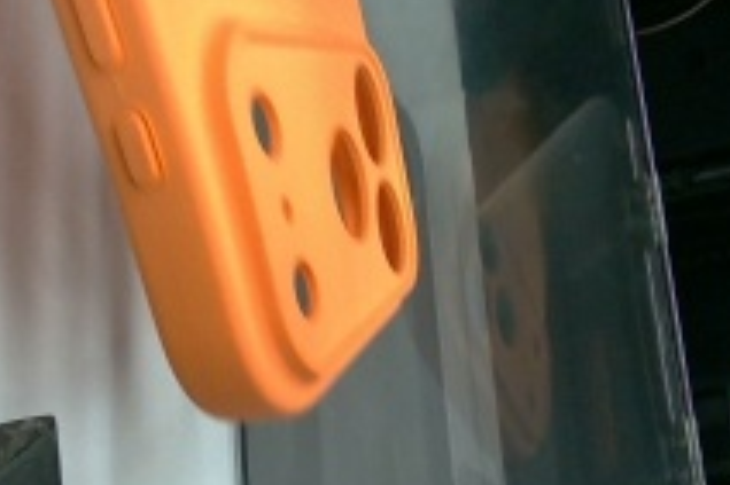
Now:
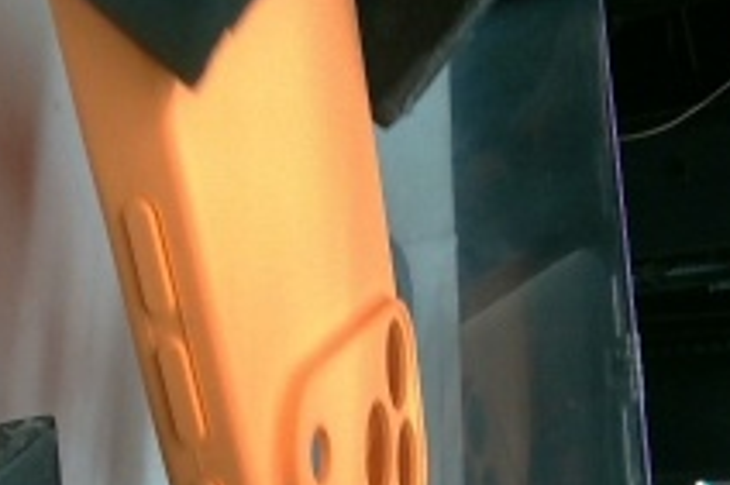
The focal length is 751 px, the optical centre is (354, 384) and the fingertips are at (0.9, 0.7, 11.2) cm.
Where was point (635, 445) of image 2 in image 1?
[660, 289]
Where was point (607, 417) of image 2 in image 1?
[630, 257]
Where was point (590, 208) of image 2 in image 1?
[598, 37]
